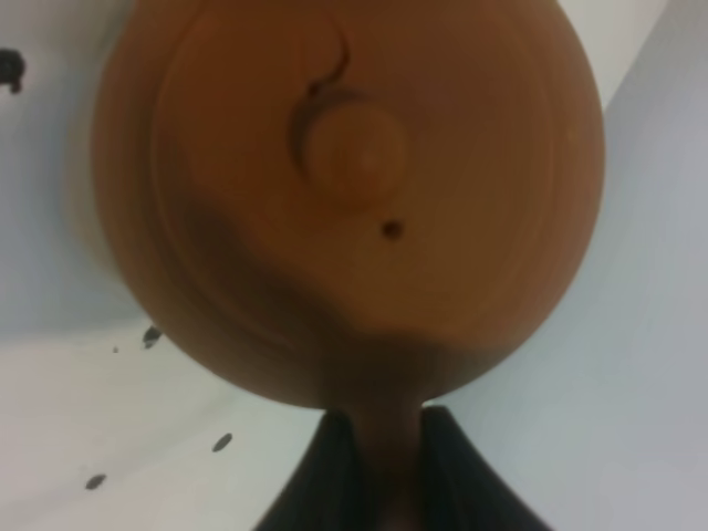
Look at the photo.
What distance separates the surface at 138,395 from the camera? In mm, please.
roughly 257 millimetres
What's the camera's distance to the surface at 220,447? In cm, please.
roughly 33.1 centimetres
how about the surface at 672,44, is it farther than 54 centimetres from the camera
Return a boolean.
false
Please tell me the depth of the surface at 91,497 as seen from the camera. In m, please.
roughly 0.274 metres
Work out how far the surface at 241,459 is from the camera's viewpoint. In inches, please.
roughly 13.9 inches
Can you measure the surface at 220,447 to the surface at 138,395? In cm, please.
roughly 8.5 centimetres
